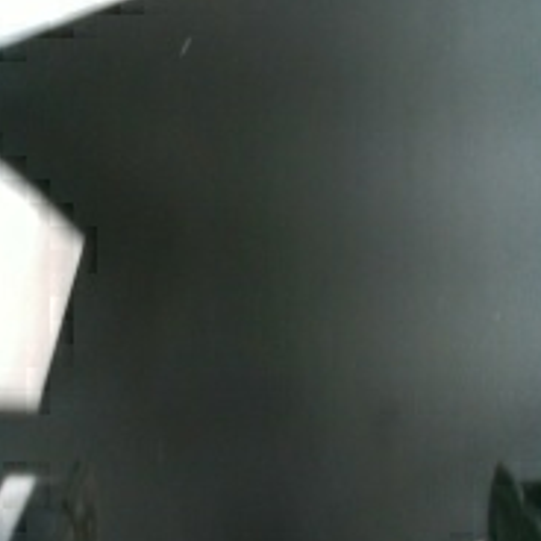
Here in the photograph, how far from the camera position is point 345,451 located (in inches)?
5.99

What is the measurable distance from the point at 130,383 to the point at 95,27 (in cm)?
7.3

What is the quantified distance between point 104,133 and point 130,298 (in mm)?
34

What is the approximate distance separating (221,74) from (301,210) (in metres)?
0.039

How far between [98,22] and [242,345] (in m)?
0.083

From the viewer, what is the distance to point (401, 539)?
0.149 m

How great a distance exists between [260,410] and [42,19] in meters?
0.110

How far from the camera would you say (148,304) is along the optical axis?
0.156m

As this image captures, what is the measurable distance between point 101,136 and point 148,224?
0.025 metres

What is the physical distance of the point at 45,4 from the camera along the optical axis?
0.166 meters

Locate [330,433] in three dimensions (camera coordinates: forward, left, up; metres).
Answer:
(0.153, -0.020, -0.030)

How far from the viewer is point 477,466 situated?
0.152 metres

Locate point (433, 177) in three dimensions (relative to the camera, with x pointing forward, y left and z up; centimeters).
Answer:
(16.2, -5.7, 1.8)

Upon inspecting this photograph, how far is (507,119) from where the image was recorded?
16.4cm

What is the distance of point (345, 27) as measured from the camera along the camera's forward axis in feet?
0.541

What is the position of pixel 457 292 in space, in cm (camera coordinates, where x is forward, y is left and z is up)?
(15.8, -6.3, -0.4)

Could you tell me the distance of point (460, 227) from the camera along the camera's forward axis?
160 millimetres

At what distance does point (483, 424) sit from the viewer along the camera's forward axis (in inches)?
6.03
